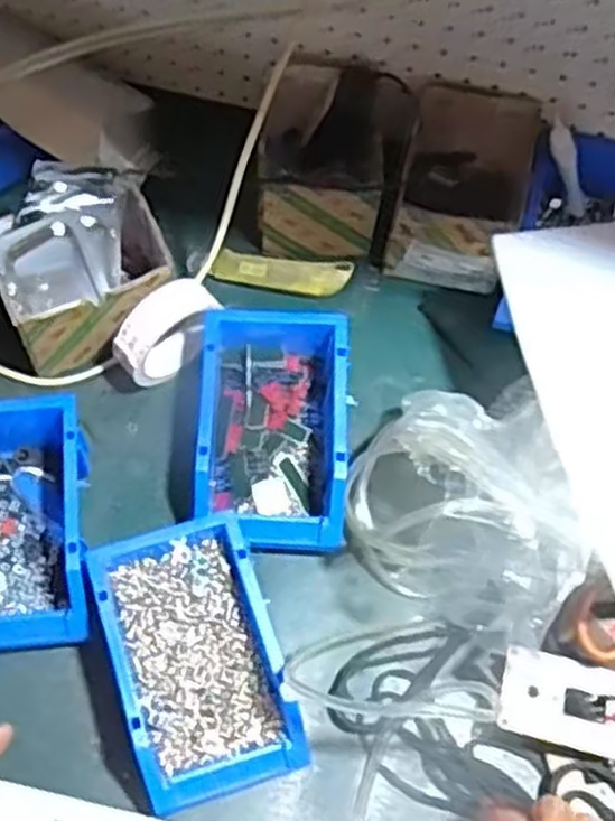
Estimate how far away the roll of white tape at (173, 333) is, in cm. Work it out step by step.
Edges: (125, 370), (207, 288)
Physical size ≈ 9.7 cm
Size in the image = √((207 − 125)² + (370 − 288)²) = 116 px
Focal length ≈ 890 px
Depth = focal length × physical size ÷ size in the image = 890 × 9.7 ÷ 116 = 74.4 cm
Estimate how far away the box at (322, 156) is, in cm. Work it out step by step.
Edges: (349, 63), (306, 260)
Physical size ≈ 18.1 cm
Size in the image = √((349 − 306)² + (260 − 63)²) = 202 px
Depth = focal length × physical size ÷ size in the image = 890 × 18.1 ÷ 202 = 79.7 cm
